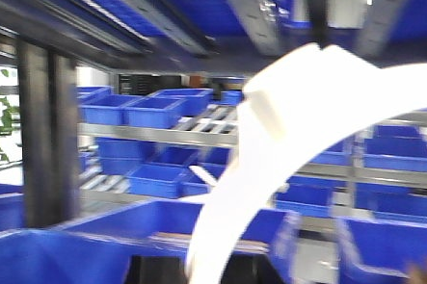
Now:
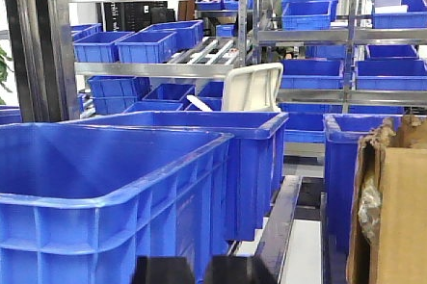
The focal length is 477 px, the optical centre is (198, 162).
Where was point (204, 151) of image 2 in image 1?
out of view
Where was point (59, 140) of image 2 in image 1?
[56, 250]
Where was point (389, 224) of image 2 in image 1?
out of view
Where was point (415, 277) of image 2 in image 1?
out of view
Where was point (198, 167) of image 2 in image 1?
out of view
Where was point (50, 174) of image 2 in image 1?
out of view
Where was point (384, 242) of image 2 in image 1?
out of view
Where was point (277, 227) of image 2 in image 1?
out of view
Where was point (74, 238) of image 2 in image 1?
out of view
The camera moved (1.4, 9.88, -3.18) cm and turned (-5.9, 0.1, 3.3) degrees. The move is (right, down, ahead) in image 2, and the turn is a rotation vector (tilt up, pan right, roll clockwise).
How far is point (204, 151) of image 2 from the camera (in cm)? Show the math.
Match in image 1: out of view, so can't triangulate
Depth by eye ≈ 48.3 cm
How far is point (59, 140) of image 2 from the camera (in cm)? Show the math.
Match in image 1: (56, 250)
Lens distortion: small
With the camera's turn undone = (56, 250) rotated by (5.9, -0.1, -3.3) degrees = (61, 208)
Disparity in y = 208 - 140 = 68 px
Pixels from centre = 208 - 162 = 46 px
Depth = (focal length * move down - pixels from centre * move ahead) / disparity = (477 * 9.88 - 46 * (-3.18)) / 68 = (4712.76 - (-146.28)) / 68 = 4859.04 / 68 = 71.5 cm
